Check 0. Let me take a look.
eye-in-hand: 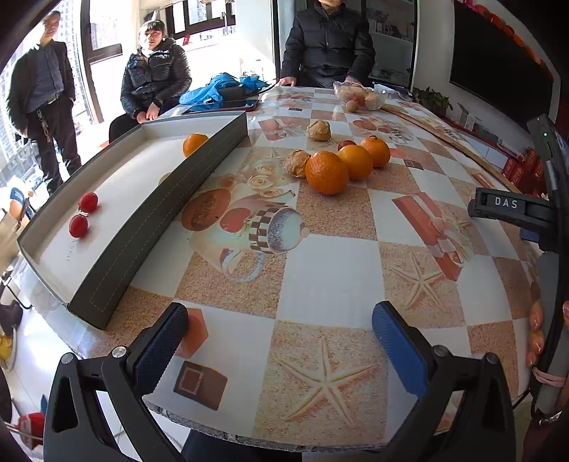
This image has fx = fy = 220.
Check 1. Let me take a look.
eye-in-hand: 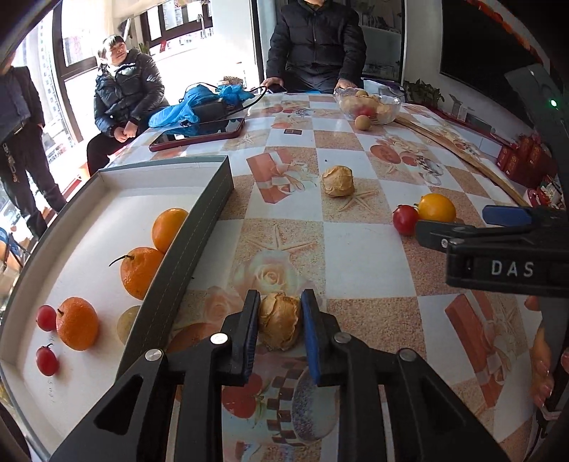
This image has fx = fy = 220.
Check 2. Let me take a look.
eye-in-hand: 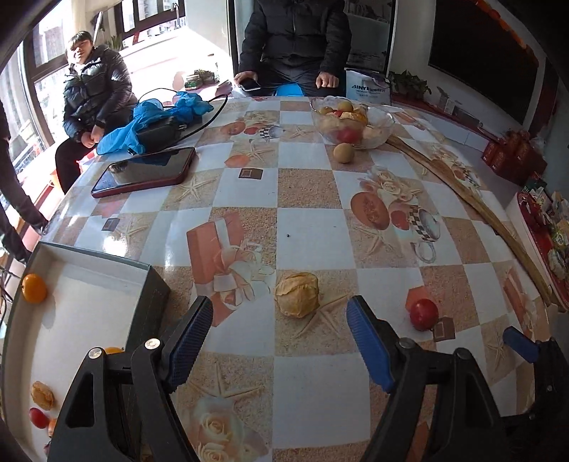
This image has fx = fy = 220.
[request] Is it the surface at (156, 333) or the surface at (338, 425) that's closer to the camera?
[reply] the surface at (338, 425)
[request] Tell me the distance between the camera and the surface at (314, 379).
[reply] approximately 4.7 inches
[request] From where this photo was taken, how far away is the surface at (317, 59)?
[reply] approximately 30.0 inches
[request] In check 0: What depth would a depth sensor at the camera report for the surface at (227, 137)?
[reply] approximately 8.7 inches
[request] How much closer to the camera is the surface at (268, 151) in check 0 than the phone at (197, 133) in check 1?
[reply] 2.7 inches
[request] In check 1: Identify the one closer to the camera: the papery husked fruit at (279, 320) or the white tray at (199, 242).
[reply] the papery husked fruit
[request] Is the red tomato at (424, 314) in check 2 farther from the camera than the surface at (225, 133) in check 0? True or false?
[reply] false
